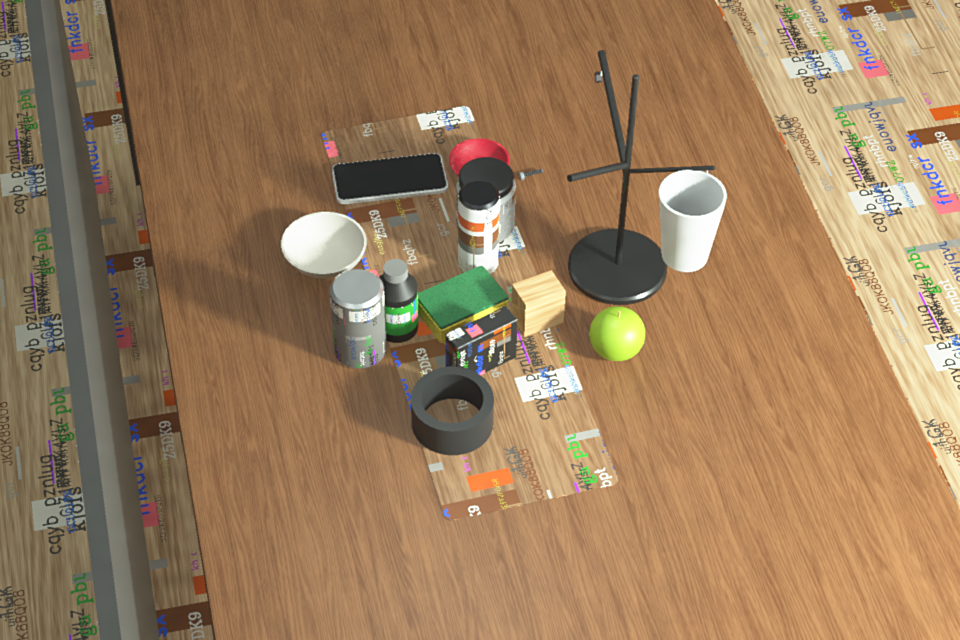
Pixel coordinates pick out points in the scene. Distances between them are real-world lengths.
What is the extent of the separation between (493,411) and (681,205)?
350 mm

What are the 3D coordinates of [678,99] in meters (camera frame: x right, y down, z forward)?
(0.286, -0.318, 2.788)

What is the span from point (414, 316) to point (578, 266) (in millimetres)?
242

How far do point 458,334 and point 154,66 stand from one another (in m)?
0.734

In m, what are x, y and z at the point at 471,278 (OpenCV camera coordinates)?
(-0.011, -0.054, 2.506)

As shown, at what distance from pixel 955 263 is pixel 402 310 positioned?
144.1cm

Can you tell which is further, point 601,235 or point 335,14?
point 335,14

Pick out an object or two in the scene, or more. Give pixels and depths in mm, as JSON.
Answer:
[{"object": "bottle", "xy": [399, 302], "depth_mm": 2418}, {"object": "block", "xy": [538, 303], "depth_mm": 2449}]

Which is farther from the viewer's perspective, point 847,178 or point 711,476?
point 847,178

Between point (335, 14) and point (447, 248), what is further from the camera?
point (335, 14)

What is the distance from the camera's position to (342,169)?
105.18 inches

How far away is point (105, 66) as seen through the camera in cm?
382.6

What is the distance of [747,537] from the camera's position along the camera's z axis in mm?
2286

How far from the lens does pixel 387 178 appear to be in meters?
2.661

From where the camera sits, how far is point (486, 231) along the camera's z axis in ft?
8.152

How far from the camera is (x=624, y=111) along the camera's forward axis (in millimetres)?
2770

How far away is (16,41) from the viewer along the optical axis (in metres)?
3.872

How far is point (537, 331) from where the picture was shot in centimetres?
249.1
